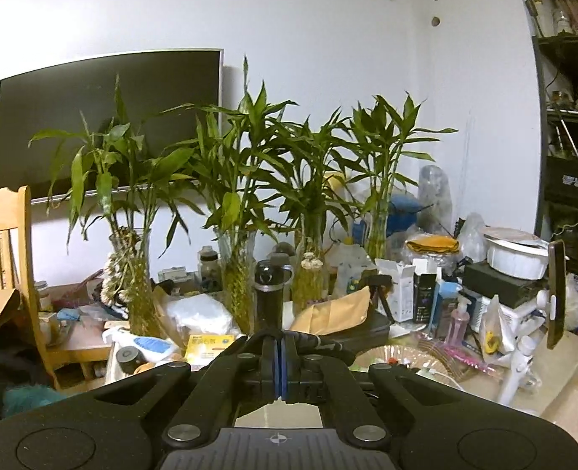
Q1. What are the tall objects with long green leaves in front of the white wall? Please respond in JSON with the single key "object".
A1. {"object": "plants"}

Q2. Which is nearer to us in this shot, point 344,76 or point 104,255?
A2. Point 104,255.

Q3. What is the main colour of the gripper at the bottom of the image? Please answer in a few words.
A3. Black

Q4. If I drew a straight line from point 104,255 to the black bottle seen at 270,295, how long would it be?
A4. 85.8 centimeters.

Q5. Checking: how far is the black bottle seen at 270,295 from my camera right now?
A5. 65.3 centimeters.

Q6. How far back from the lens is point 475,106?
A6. 127.7 centimeters.

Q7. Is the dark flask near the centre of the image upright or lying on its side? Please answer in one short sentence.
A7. The dark flask is standing upright.

